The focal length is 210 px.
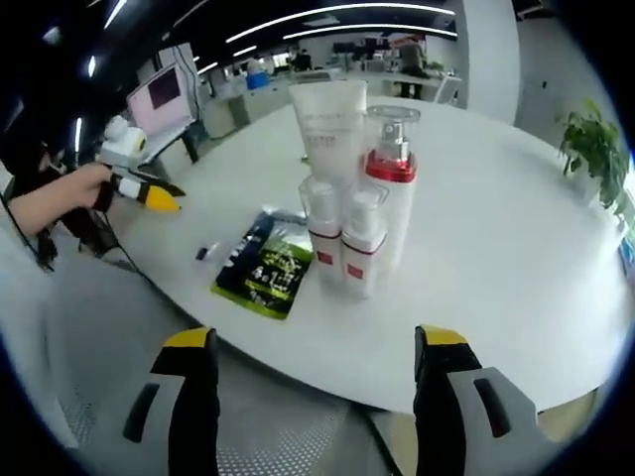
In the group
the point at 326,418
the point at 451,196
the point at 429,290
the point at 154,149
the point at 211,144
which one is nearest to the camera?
the point at 326,418

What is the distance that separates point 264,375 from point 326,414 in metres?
0.07

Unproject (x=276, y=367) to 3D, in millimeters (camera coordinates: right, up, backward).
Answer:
(-37, -124, -172)

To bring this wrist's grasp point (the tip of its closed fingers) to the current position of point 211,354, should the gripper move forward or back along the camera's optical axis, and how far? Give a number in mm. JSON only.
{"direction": "back", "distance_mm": 45}

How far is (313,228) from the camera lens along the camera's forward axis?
166 millimetres

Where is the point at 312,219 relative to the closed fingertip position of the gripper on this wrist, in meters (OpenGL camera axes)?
(-0.013, 0.070, -0.033)

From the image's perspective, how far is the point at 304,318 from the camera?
0.670 feet

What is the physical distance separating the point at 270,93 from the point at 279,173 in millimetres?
2603

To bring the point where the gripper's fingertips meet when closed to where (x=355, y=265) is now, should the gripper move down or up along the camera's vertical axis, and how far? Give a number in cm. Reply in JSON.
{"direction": "up", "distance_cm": 3.4}

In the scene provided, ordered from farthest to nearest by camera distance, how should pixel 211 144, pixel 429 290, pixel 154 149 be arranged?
pixel 211 144, pixel 154 149, pixel 429 290

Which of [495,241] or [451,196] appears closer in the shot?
[495,241]

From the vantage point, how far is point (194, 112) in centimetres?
53.6

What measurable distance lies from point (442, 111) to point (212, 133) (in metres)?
3.73

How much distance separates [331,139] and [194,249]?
27.6 centimetres

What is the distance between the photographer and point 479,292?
181mm

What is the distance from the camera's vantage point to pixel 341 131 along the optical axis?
5.51 inches

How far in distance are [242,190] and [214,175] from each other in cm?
16.3

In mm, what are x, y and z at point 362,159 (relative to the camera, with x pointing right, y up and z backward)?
(36, 60, -148)

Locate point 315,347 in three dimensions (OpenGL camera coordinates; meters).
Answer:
(0.000, -0.104, -0.182)

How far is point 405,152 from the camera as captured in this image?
0.13 meters

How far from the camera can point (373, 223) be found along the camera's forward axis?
13.6 cm

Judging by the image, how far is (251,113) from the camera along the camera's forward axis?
8.554 ft

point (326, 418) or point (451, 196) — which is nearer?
point (326, 418)

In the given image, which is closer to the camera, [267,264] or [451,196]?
[267,264]

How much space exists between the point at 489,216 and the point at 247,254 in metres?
0.38

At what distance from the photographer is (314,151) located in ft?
0.53

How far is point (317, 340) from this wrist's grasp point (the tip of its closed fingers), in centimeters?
7.3
